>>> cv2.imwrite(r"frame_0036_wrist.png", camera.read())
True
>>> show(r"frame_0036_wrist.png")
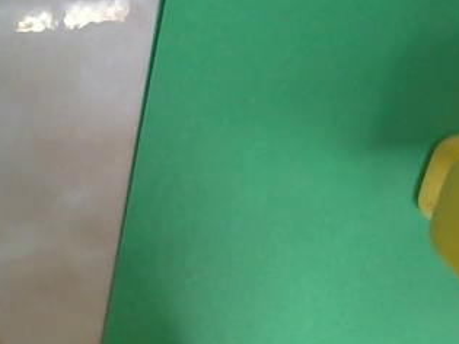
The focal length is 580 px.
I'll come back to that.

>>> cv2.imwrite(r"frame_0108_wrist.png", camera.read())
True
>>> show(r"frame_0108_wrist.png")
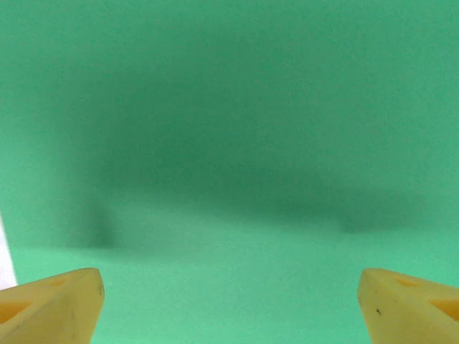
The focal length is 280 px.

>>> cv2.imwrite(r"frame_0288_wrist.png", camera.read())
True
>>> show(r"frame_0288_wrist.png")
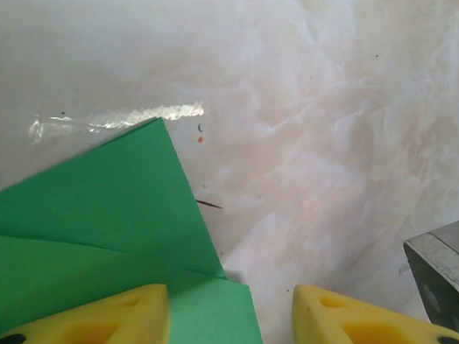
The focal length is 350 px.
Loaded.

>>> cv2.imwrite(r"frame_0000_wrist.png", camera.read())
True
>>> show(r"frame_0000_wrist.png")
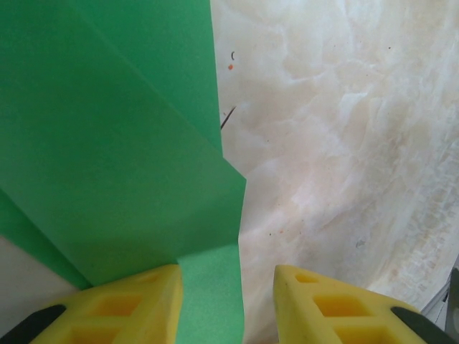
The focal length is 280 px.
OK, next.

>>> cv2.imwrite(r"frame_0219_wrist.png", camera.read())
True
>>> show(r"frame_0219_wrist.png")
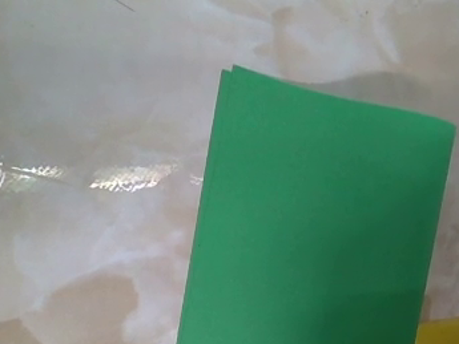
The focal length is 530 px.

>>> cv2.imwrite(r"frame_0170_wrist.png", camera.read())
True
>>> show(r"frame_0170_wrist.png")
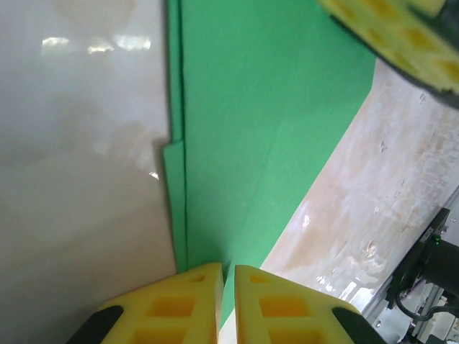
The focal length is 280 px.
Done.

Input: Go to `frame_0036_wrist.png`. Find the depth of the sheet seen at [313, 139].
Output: 92 mm
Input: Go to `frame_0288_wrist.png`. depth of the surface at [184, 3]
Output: 85 mm
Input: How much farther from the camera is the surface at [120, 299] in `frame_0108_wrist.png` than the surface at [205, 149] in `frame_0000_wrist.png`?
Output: 35 mm
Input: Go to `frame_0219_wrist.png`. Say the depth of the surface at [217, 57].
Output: 158 mm
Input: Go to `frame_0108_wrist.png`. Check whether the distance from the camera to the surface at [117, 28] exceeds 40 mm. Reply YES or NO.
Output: YES
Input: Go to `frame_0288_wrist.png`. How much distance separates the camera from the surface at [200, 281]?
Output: 100 mm
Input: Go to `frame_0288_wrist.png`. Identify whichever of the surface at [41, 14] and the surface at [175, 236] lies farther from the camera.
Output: The surface at [175, 236]
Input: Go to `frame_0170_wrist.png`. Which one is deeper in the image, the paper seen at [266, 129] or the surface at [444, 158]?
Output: The surface at [444, 158]
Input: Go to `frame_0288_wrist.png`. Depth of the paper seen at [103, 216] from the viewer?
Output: 79 mm
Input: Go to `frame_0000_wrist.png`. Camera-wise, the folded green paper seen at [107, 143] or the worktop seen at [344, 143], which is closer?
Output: The folded green paper
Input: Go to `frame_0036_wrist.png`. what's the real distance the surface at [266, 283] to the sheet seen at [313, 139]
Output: 25 mm
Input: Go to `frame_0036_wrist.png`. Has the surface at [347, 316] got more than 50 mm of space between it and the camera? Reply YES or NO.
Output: YES
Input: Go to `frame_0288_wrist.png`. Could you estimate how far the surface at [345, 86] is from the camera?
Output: 132 mm
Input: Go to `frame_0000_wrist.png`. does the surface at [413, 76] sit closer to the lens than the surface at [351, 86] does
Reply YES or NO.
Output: NO
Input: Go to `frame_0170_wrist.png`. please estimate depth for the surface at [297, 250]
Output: 131 mm
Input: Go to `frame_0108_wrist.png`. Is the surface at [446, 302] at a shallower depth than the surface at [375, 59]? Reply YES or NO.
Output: YES
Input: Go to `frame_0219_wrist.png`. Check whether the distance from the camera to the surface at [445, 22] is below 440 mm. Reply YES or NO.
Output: YES
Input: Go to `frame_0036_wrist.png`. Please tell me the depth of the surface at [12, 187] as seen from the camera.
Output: 66 mm
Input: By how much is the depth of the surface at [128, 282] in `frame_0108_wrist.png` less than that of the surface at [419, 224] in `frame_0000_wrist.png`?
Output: 152 mm
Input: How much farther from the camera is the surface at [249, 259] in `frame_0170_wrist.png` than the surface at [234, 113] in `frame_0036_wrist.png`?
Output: 21 mm
